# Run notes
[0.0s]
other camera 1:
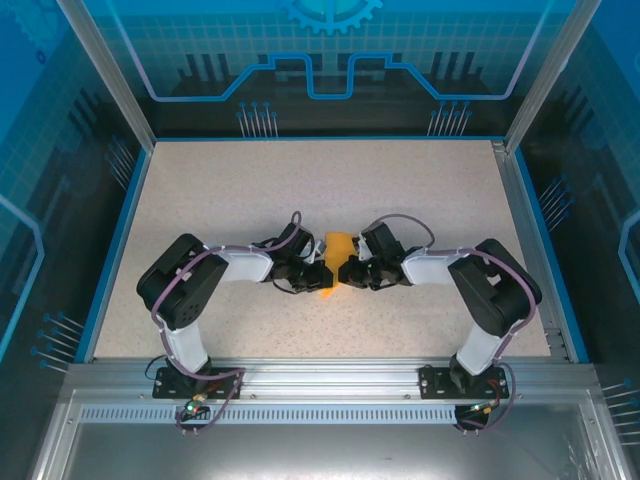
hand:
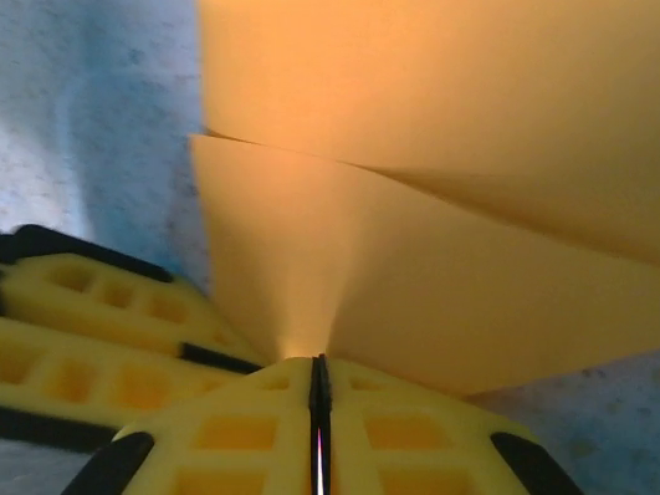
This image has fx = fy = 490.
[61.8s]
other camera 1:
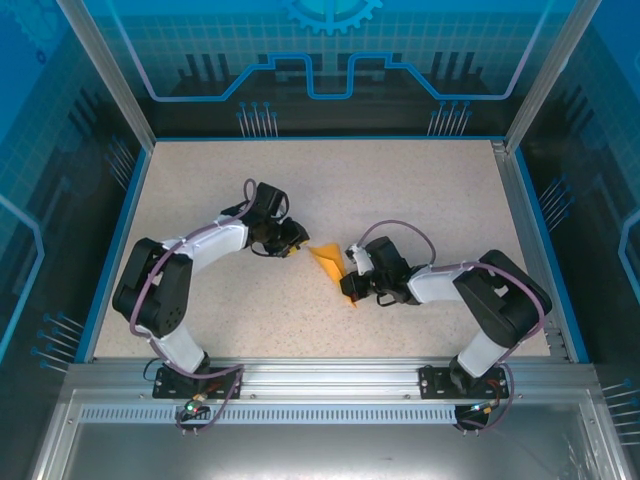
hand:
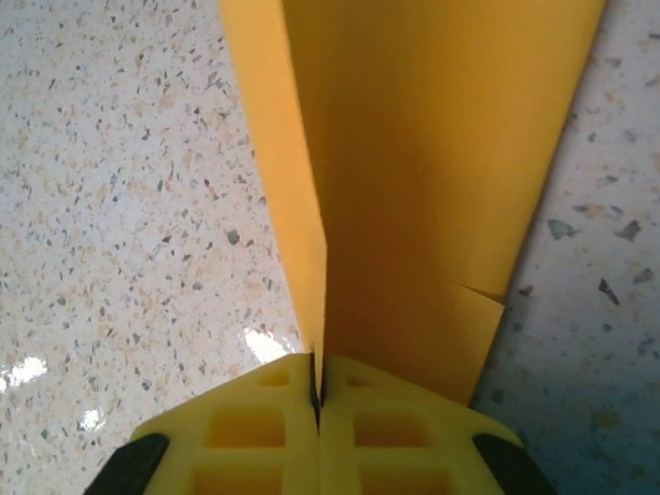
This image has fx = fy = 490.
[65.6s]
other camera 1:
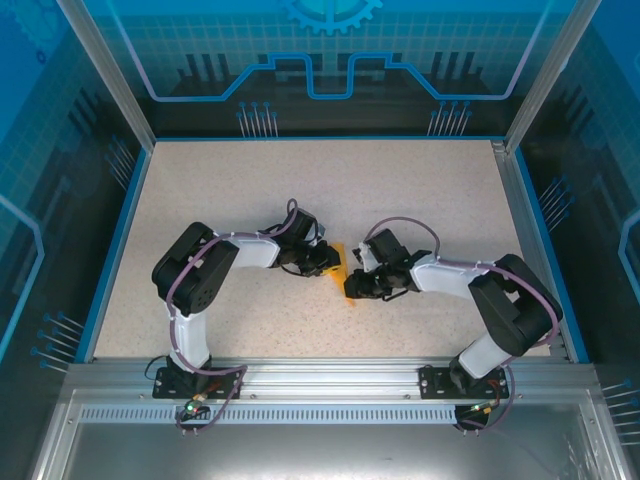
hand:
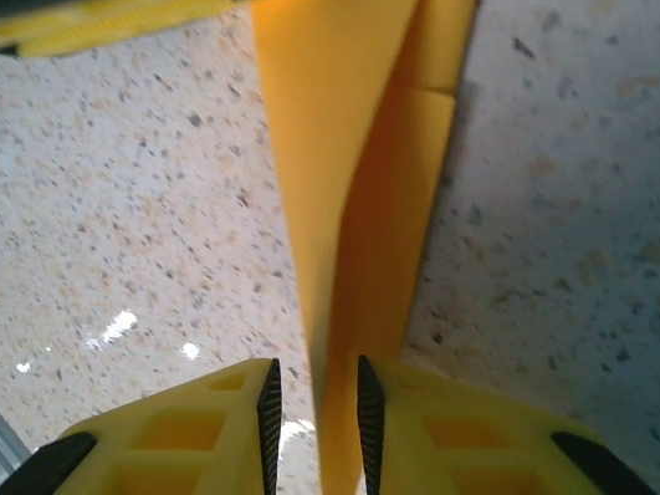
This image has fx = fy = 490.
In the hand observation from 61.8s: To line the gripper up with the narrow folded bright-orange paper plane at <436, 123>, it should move 0.021 meters right and 0.046 meters up.
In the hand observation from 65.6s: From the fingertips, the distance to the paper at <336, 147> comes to 0.046 meters.
